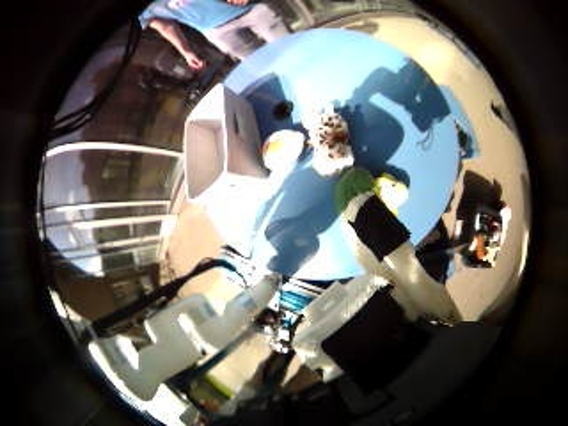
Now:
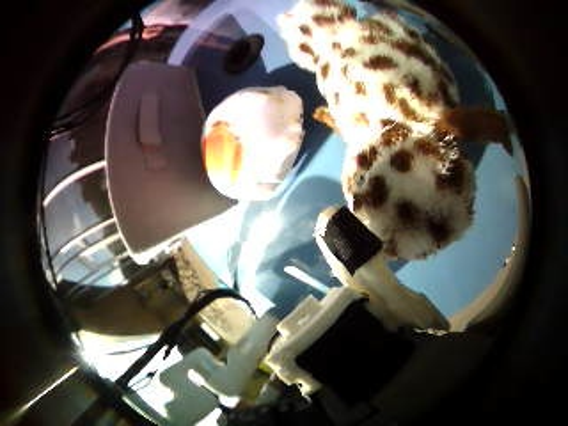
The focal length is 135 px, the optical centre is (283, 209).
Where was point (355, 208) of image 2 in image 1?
moved
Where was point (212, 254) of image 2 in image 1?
[231, 220]
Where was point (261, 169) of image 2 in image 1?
[290, 153]
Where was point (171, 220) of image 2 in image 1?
[244, 168]
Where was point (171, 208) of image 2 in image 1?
[245, 163]
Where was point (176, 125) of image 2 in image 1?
[249, 133]
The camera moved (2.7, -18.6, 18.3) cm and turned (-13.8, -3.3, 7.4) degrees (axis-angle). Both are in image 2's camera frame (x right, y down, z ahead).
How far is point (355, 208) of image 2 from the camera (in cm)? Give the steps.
Match in image 1: it moved, so can't triangulate
Depth: about 6.9 cm
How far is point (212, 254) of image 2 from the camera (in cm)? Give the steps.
Match in image 1: (231, 220)
Lens distortion: too large to triangulate
Depth: about 34.9 cm
